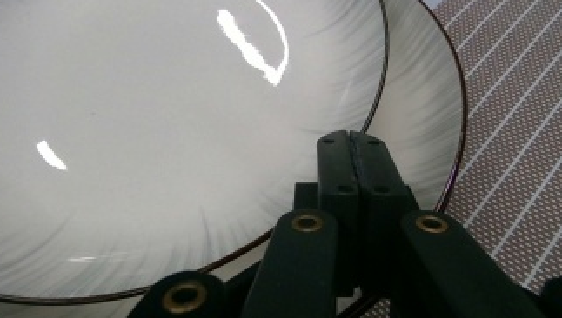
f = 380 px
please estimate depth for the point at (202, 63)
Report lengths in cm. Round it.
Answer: 20 centimeters.
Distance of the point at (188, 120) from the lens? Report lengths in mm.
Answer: 182 millimeters.
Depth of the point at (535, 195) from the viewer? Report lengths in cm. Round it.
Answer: 13 centimeters.
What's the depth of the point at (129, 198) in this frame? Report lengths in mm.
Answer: 169 millimeters.
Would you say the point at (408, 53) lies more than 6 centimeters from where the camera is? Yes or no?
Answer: Yes.
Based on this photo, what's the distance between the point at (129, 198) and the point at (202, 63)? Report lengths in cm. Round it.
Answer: 8 centimeters.
